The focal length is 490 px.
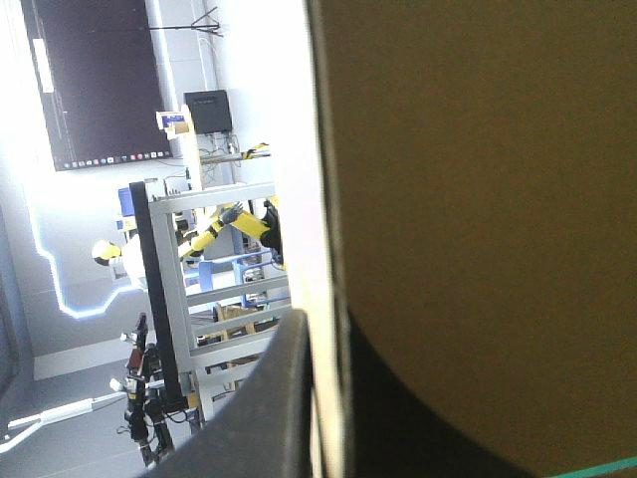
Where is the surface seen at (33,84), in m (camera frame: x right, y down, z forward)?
(-2.382, -1.106, 4.216)

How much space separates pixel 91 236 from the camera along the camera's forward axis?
4.55 meters

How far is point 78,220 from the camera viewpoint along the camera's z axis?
177.07 inches

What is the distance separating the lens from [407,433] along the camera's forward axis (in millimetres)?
67

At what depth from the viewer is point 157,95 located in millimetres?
4514

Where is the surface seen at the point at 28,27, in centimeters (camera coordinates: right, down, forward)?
(-235.6, -154.4, 409.6)

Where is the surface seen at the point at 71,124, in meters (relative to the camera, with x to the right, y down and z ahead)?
(-2.120, -0.781, 4.328)

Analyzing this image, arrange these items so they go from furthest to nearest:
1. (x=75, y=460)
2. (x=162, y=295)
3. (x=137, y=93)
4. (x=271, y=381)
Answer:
(x=137, y=93), (x=75, y=460), (x=162, y=295), (x=271, y=381)

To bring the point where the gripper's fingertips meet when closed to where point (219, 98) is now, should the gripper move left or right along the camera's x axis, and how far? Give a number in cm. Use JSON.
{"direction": "left", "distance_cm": 85.4}

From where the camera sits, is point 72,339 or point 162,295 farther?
point 72,339

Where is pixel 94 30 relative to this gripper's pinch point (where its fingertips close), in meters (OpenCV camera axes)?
(-1.886, -1.608, 4.132)

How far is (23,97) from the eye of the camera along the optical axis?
4.21 metres

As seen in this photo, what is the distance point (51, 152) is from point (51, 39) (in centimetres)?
94.8

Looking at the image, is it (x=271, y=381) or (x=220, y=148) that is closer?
(x=271, y=381)

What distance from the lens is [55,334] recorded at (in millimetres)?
4568

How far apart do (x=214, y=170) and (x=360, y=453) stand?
4.60m

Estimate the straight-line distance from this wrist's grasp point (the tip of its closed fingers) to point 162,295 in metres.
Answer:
1.49

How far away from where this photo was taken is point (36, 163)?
4324 millimetres

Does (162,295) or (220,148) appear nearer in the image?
(162,295)

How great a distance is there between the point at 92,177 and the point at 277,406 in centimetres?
485.6

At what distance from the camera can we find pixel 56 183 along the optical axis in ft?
14.44

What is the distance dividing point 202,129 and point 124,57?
924 mm

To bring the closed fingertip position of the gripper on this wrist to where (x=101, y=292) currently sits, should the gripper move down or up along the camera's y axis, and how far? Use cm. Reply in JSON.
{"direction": "down", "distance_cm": 69.9}

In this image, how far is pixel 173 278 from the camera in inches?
61.17

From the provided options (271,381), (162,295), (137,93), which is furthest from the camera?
(137,93)

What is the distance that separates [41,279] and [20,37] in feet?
6.84

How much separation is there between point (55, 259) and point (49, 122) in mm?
1214
